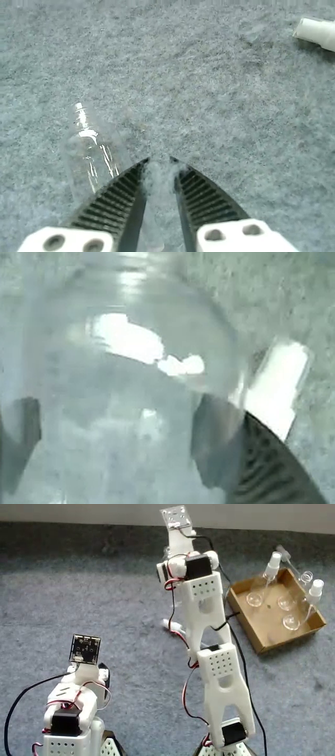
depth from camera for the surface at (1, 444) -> 11.1 cm
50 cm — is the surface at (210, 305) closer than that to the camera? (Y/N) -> Y
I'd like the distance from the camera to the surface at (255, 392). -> 22.7 cm
